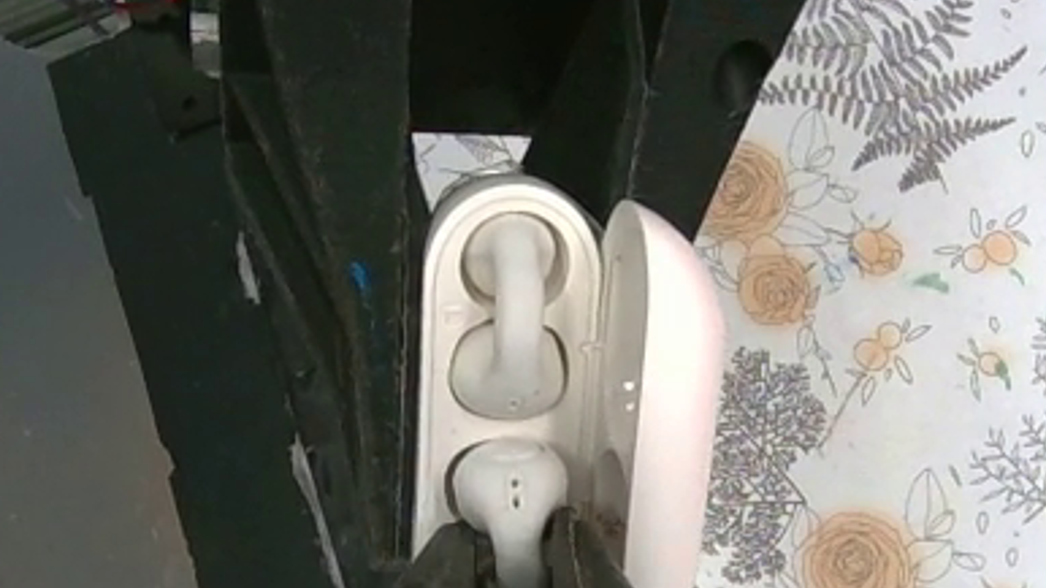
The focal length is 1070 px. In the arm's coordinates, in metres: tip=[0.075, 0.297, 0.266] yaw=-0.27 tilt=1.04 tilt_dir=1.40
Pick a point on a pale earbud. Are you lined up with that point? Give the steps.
Pale earbud: at (508, 502)
Where the gripper would land if it went straight down: (514, 541)
Gap right in the image ≈ 0.001 m
Gap up in the image ≈ 0.004 m
Image right, in the arm's axes = (cos(yaw), sin(yaw)) = (cos(-0.27), sin(-0.27)) = (0.964, -0.267)
Image up, in the arm's axes = (-sin(yaw), cos(yaw)) = (0.267, 0.964)
Move = gap right · image right + gap up · image up = 0.001 · (0.964, -0.267) + 0.004 · (0.267, 0.964) = (0.002, 0.004) m
Goal = tip + move = (0.075, 0.297) + (0.002, 0.004) = (0.077, 0.301) m
Length of the move = √(0.002² + 0.004²) = 0.004 m
Lined up (within 0.02 m)? 0.004 < 0.02, so yes
